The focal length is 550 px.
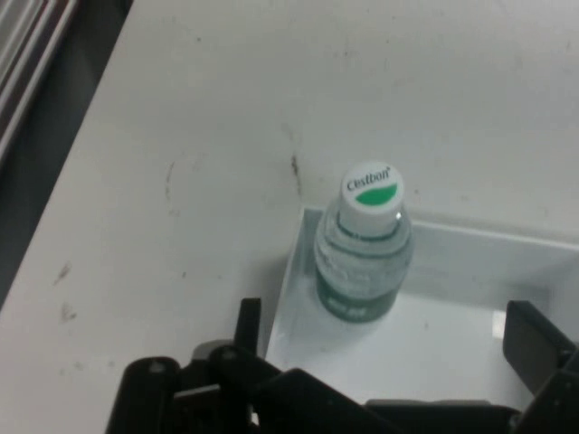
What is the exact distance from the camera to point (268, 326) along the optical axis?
17.11 inches

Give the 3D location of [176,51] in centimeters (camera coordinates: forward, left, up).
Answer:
(56.7, 11.7, 17.1)

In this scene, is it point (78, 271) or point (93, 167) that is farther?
point (93, 167)

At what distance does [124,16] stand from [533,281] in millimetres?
523

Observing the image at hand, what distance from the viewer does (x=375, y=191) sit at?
12.07 inches

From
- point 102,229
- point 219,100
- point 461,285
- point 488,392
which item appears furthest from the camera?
point 219,100

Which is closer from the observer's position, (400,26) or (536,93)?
(536,93)

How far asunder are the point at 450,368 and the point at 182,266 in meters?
0.23

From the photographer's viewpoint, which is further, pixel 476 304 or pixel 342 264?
pixel 476 304

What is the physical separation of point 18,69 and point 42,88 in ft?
0.18

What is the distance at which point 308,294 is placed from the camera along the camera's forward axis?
1.447ft

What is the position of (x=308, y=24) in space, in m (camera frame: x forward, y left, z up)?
(0.569, -0.019, 0.199)

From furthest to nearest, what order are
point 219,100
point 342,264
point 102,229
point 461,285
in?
point 219,100 → point 102,229 → point 461,285 → point 342,264

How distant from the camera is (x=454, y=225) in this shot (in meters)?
0.46

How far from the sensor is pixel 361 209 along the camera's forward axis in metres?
0.30

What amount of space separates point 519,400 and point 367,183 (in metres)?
0.21

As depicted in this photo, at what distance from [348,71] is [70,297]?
0.33 meters

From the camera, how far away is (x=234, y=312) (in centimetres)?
44.2

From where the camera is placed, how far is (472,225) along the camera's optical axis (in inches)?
18.07

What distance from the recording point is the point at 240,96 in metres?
0.54

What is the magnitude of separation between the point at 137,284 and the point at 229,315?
0.08 metres

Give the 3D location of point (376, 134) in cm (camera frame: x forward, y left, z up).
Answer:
(50.5, -8.0, 7.6)

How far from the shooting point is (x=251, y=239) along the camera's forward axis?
469 mm
